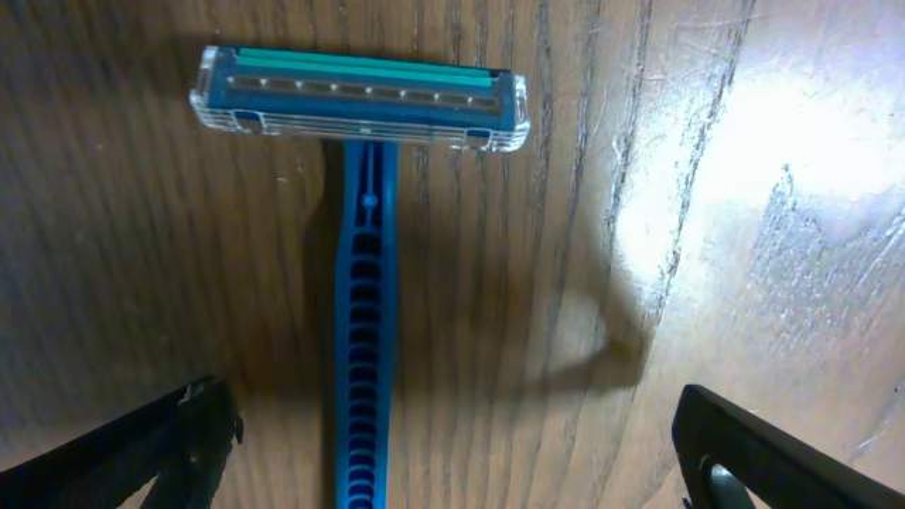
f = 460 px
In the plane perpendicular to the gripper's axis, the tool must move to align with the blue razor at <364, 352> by 16 mm to the left and 17 mm up.
